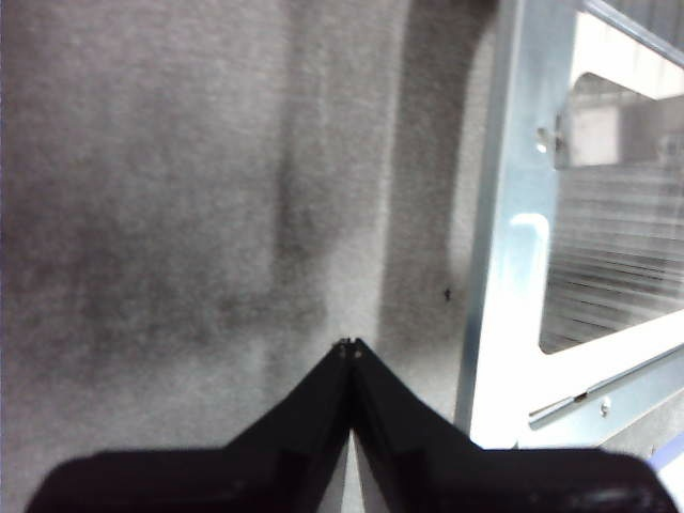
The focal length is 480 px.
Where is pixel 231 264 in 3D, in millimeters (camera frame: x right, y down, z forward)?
(-32, 2, 129)

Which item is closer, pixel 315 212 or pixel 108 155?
pixel 108 155

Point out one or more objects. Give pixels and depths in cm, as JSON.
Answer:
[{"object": "grey table", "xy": [161, 214], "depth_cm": 11.6}]

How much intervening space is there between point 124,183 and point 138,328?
3.4cm

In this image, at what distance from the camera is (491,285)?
12.5 cm

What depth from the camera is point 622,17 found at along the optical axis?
0.154 metres

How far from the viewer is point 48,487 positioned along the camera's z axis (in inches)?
2.10

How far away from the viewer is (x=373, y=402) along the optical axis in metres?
0.094

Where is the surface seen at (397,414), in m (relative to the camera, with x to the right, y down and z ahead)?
(0.009, 0.029, 0.089)

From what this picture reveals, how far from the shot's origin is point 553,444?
161 mm

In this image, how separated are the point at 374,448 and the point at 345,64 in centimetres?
10.5

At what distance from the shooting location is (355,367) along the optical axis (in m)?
0.111

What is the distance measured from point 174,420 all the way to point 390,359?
7.6 cm

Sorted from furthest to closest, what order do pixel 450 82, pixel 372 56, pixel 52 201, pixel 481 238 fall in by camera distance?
pixel 450 82
pixel 372 56
pixel 481 238
pixel 52 201

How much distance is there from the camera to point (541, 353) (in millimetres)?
155

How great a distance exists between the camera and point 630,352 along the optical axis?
7.88 inches

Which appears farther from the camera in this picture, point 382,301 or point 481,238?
point 382,301

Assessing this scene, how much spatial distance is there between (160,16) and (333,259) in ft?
0.255
